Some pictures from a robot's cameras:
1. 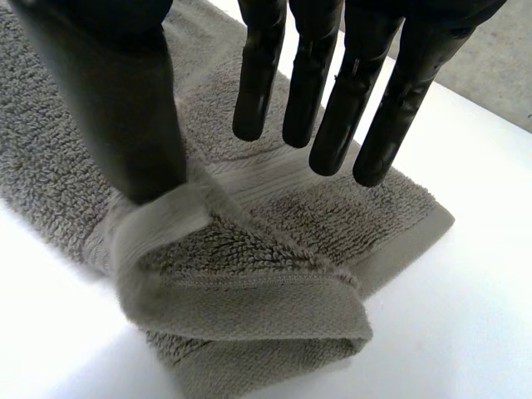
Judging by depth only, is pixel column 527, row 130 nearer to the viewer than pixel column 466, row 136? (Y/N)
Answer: N
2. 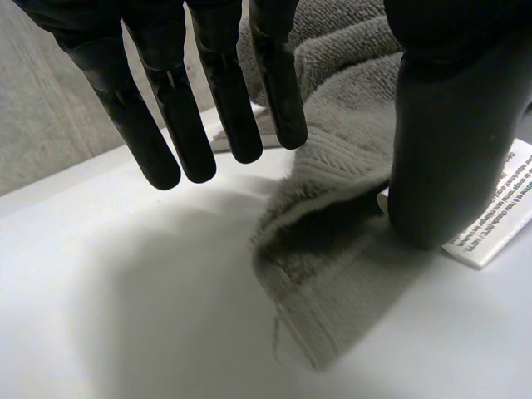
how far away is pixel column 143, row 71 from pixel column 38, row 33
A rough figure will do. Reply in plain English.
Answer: Straight line: 14 centimeters.
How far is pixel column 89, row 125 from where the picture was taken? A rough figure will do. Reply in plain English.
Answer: Its depth is about 48 centimeters.
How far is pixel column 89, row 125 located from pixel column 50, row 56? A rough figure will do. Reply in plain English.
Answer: 10 centimeters
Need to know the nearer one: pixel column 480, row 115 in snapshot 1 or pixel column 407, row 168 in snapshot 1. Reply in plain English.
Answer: Pixel column 407, row 168 in snapshot 1 is in front.
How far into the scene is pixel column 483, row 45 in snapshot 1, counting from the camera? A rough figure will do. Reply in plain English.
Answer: I'd say 46 centimeters.
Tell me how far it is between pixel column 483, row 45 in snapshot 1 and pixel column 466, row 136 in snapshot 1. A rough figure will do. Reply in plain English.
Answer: Straight line: 16 centimeters.
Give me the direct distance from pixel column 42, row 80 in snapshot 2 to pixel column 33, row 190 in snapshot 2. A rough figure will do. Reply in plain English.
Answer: It's about 15 centimeters.
